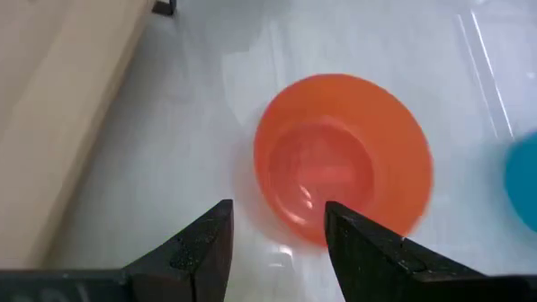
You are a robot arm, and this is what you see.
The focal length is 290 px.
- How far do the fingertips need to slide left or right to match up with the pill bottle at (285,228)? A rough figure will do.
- no pill bottle visible
- Looking at the image, how far left or right of the fingertips is the red-orange bowl at (344,157)? A rough figure will do.
- 6 cm to the right
